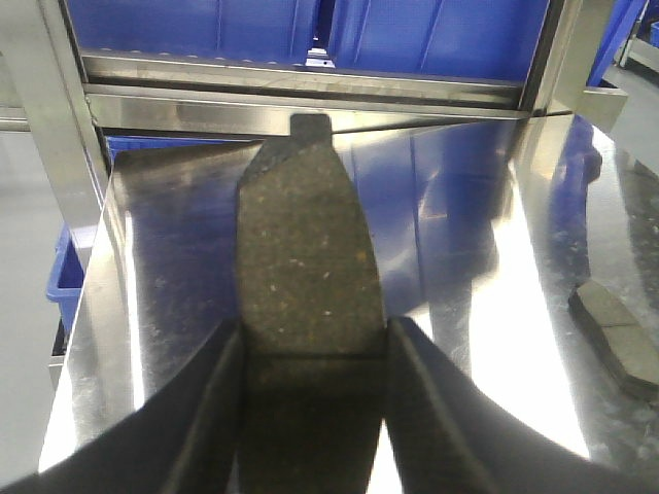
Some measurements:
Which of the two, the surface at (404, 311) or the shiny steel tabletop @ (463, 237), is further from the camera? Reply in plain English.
Of the surface at (404, 311) and the shiny steel tabletop @ (463, 237), the one farther from the camera is the shiny steel tabletop @ (463, 237).
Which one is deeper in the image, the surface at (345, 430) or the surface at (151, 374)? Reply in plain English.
Comparing how far the surface at (151, 374) and the surface at (345, 430) are from the camera, the farther is the surface at (151, 374).
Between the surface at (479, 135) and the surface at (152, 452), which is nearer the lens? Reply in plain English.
For the surface at (152, 452) versus the surface at (479, 135), closer to the camera is the surface at (152, 452).
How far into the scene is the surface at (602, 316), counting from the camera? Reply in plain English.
The camera sees the surface at (602, 316) at a depth of 400 mm.
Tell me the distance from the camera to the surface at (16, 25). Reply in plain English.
In this image, the depth of the surface at (16, 25) is roughly 496 mm.
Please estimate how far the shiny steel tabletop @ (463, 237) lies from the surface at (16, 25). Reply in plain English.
The real-world distance between the shiny steel tabletop @ (463, 237) and the surface at (16, 25) is approximately 480 mm.
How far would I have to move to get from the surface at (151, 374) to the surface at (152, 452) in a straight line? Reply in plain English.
Straight-line distance, the surface at (151, 374) to the surface at (152, 452): 323 mm.
